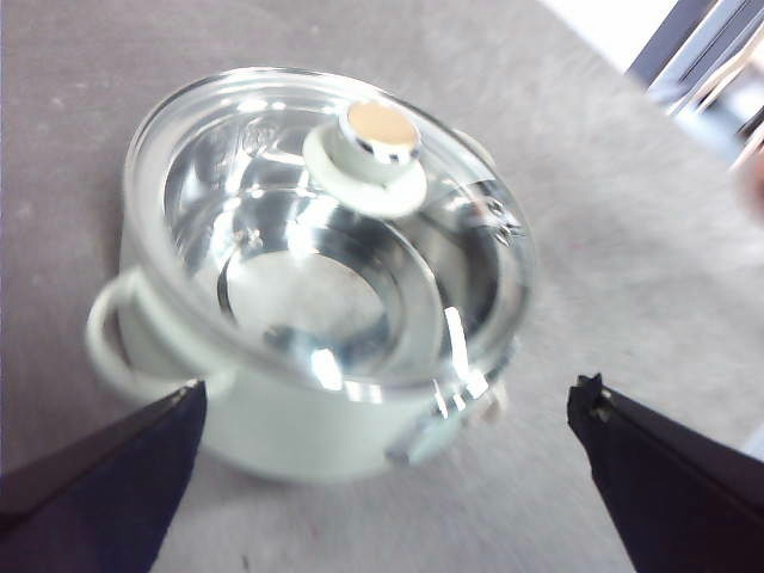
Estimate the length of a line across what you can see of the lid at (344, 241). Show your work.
Physical span: about 23.3 cm
Edges: (130, 150), (521, 317)
Span in pixels = sqrt((521 - 130)^2 + (317 - 150)^2) = 425 px
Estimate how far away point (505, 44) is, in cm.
85.6
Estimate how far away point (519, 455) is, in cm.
42.3
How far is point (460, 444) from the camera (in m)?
0.411
